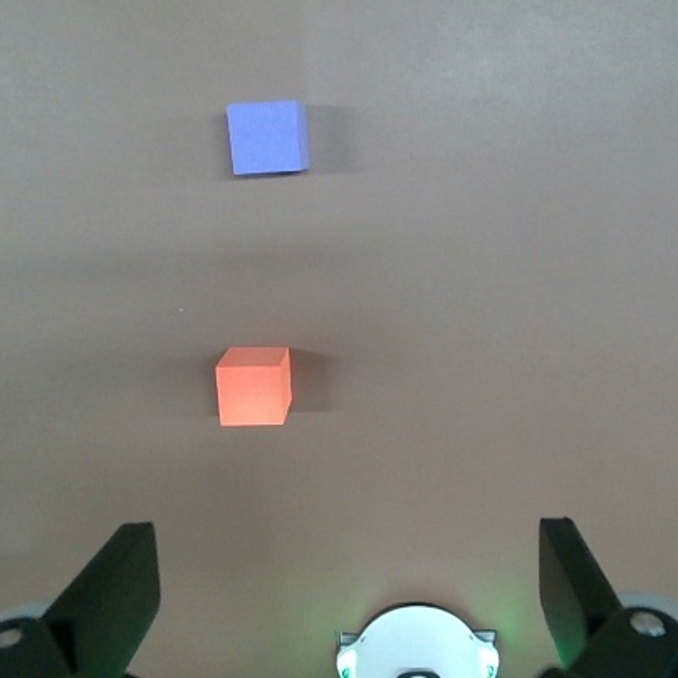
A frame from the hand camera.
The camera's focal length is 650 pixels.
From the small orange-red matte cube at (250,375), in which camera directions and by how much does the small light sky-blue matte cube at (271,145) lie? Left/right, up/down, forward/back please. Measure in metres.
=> right: 0.027 meters, then up: 0.208 meters, then back: 0.042 meters
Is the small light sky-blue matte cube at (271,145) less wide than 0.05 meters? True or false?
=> false
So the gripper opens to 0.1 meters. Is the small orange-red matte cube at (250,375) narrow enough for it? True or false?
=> true
